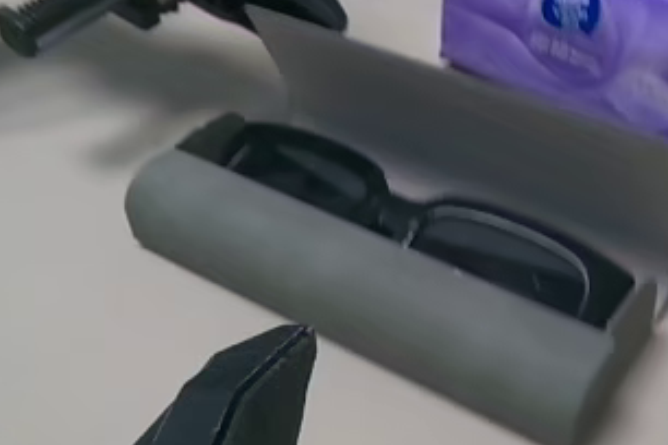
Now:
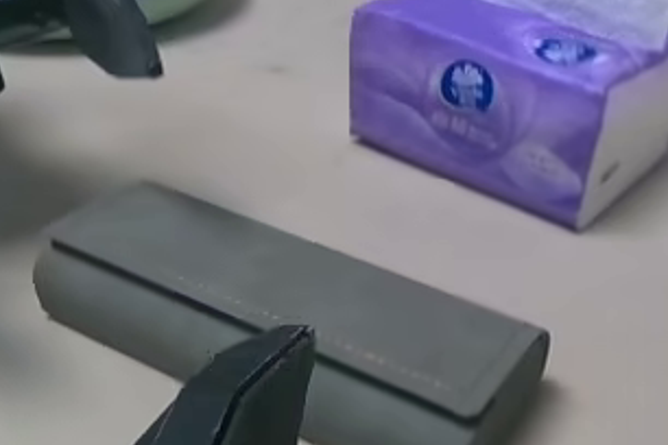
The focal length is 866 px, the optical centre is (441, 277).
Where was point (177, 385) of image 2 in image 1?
[273, 318]
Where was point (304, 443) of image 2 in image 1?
[411, 389]
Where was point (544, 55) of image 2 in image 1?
out of view
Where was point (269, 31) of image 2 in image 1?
out of view
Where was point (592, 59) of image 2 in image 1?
out of view
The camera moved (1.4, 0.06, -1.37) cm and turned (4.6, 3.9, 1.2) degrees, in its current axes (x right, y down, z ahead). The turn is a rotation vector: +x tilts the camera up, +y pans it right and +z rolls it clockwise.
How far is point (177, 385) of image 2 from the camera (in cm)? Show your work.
Match in image 1: (273, 318)
Lens distortion: small
With the camera's turn undone = (273, 318) rotated by (-4.6, -3.9, -1.2) degrees = (211, 394)
Shift in x = 211 - 177 = 34 px
Pixels from centre = 211 - 441 = -230 px
Depth = (focal length * move right - pixels from centre * move ahead) / shift = (866 * 1.4 - (-230) * (-1.37)) / 34 = (1212.4 - 315.1) / 34 = 897.3 / 34 = 26.4 cm
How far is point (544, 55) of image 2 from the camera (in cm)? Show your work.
Match in image 1: out of view, so can't triangulate
Depth by eye ~ 32.7 cm
